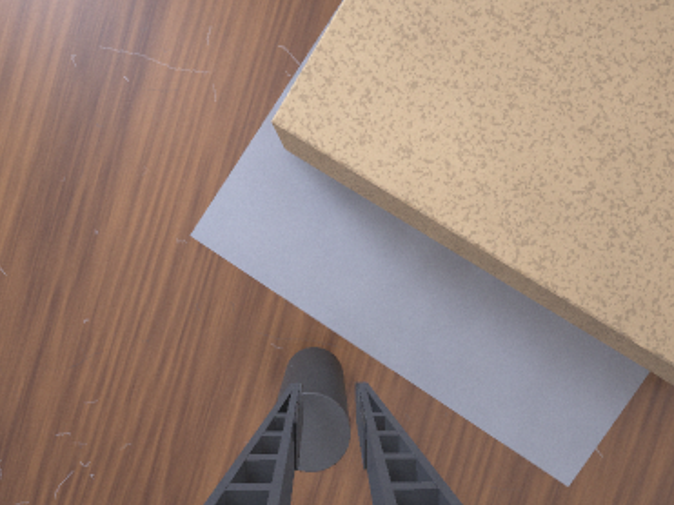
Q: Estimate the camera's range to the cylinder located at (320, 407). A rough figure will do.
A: 13 cm
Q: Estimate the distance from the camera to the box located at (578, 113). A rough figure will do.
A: 13 cm
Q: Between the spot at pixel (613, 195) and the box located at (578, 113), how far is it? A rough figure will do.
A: 3 cm
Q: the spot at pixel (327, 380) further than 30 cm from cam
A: no
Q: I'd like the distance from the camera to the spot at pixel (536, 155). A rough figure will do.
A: 13 cm
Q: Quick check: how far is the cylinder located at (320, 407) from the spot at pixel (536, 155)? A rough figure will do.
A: 11 cm
